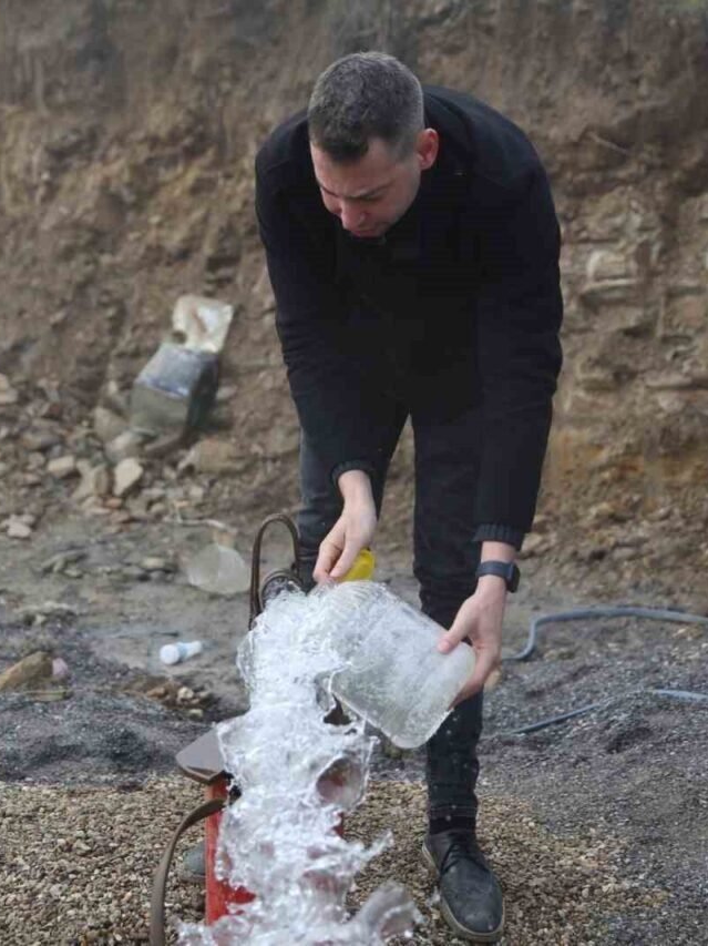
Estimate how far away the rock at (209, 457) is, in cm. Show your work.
Endpoints: (181, 459), (248, 464)
True size ≈ 30.8 cm
Size in the image = √((248 − 181)² + (464 − 459)²) = 67 px
Focal length ≈ 1300 px
Depth = focal length × true size / size in the image = 1300 × 30.8 / 67 = 597.6 cm
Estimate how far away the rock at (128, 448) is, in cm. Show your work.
Endpoints: (105, 451), (146, 438)
True size ≈ 19.9 cm
Size in the image = √((146 − 105)² + (451 − 438)²) = 43 px
Depth = focal length × true size / size in the image = 1300 × 19.9 / 43 = 601.6 cm
